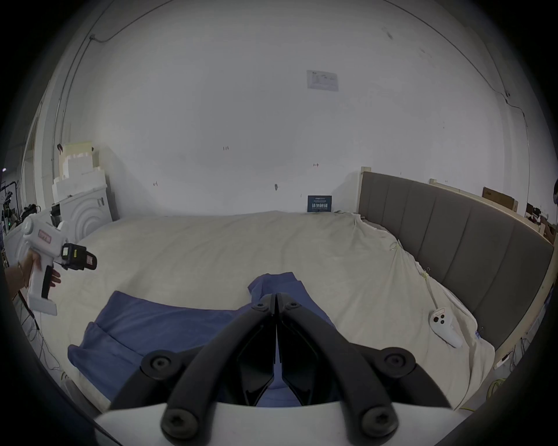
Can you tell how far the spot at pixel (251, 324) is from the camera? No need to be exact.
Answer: 7cm
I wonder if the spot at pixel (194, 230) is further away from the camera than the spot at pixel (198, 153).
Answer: no
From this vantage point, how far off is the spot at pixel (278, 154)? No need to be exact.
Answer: 103cm
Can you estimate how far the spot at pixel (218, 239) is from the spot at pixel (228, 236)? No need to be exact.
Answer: 5cm
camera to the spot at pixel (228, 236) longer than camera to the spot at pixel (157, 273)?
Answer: yes
